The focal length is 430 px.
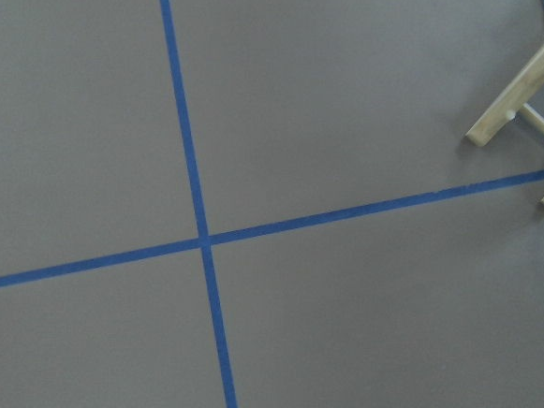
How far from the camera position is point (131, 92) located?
44.4 centimetres

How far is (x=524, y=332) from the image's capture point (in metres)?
0.429

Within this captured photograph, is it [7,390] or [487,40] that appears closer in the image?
[7,390]

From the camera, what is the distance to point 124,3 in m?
0.457

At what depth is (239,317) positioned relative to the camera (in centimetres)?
41.7

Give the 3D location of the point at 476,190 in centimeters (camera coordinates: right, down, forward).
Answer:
(20.8, -1.4, 44.6)

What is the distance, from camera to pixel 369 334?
1.381ft

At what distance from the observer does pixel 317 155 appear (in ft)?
1.457

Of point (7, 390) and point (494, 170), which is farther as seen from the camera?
point (494, 170)

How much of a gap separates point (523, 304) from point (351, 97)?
10.62 inches

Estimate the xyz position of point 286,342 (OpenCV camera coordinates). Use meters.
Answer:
(0.014, 0.133, 0.416)

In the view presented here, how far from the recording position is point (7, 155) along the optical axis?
16.93 inches

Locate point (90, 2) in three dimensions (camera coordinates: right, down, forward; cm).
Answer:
(-19.1, -21.3, 45.6)

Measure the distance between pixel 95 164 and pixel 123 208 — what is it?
0.053 m

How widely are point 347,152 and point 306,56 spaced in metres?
0.110

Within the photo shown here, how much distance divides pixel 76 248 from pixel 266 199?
191 mm

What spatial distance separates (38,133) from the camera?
0.435 meters

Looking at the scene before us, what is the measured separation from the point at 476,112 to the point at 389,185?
123 mm

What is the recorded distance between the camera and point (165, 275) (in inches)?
16.52

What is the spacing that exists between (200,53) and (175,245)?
0.201 metres
